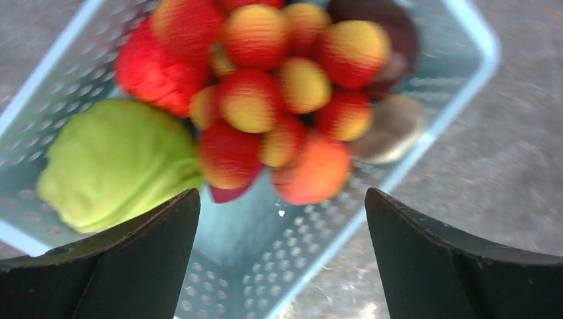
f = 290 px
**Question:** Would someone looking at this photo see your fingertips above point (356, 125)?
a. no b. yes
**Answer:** a

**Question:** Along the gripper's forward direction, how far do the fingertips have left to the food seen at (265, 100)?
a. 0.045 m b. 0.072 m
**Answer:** a

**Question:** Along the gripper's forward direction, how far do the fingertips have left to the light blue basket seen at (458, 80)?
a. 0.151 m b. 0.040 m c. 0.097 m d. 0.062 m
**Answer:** c

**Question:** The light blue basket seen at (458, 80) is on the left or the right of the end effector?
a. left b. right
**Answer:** b

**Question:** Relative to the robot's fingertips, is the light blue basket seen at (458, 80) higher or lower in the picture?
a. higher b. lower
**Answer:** a

